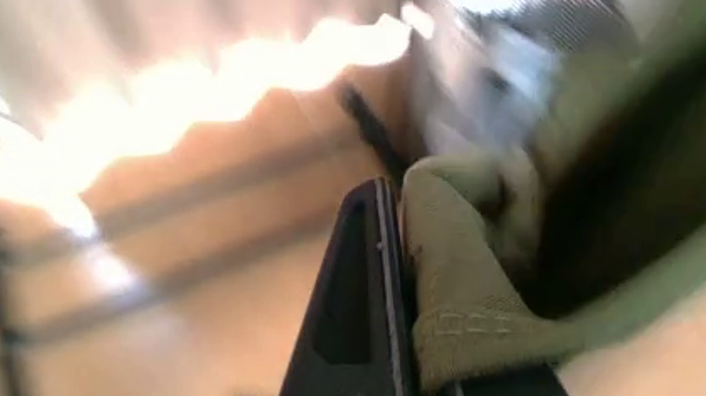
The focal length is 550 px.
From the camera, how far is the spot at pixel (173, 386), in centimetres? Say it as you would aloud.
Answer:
Eighty-three centimetres.
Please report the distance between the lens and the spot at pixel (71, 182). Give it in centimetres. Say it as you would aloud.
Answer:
One hundred two centimetres.
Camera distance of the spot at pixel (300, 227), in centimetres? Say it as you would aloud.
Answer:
Ninety-eight centimetres.
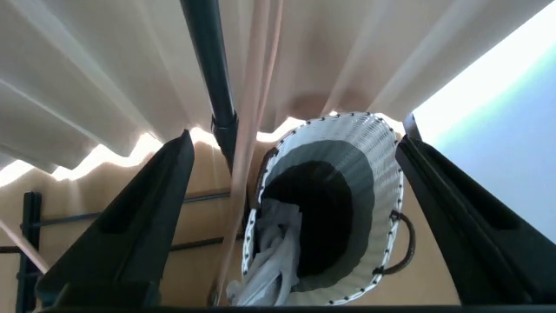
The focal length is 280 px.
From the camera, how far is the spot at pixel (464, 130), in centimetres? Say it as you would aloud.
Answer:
Eighty-eight centimetres.
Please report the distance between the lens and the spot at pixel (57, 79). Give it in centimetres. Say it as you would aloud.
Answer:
Fifty-six centimetres.
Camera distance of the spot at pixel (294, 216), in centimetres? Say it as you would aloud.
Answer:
Ninety-seven centimetres.
